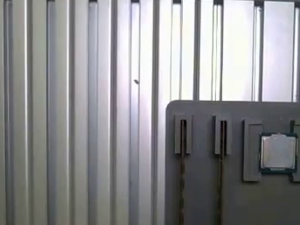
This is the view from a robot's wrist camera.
Euclidean the gray tray @ (x=201, y=120)–point (x=279, y=74): 8.8 cm
3D distance between point (x=231, y=133) and point (x=190, y=173): 5.4 cm
distance from point (x=167, y=218) to point (x=281, y=163): 11.9 cm
depth of point (x=279, y=74): 32.8 cm
the gray tray @ (x=201, y=120) distance to camera: 32.4 cm
camera-to-point (x=190, y=173) distance: 32.2 cm
true distance point (x=285, y=129) to point (x=285, y=21): 10.4 cm
point (x=167, y=218) z-depth: 32.3 cm
